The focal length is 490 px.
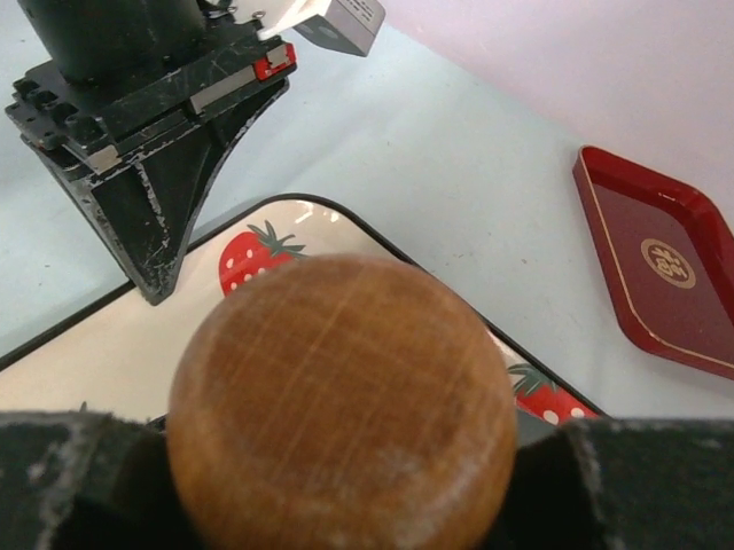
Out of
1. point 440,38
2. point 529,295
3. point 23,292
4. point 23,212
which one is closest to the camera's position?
point 23,292

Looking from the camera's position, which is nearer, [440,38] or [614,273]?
[614,273]

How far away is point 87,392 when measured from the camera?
208 mm

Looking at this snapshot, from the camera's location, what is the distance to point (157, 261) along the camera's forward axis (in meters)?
0.223

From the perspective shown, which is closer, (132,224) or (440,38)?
(132,224)

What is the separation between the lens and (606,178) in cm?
50.3

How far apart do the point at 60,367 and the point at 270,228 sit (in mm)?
135

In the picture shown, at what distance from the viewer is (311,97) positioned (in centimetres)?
41.4

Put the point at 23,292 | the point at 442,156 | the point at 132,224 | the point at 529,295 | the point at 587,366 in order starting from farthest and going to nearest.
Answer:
1. the point at 442,156
2. the point at 529,295
3. the point at 587,366
4. the point at 23,292
5. the point at 132,224

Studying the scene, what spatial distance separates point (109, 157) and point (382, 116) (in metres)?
0.307

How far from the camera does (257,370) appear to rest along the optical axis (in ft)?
0.199

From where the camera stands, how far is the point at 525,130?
1.678 feet

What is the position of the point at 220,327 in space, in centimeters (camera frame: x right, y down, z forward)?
(-2.0, 0.7, 6.8)

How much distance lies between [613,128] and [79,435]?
595mm

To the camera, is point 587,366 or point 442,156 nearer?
point 587,366

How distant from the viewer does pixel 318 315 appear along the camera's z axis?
0.066 meters

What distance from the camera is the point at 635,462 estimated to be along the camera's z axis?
0.039 metres

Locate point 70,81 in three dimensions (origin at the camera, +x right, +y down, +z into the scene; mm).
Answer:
(-108, -70, 175)

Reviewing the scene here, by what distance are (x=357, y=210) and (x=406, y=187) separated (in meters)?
0.057

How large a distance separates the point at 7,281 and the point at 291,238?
0.147 m

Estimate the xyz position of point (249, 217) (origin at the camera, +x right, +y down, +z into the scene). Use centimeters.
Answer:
(-7.1, -3.5, 29.8)

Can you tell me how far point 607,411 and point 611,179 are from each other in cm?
28.4

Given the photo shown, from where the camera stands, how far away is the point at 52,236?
0.251m
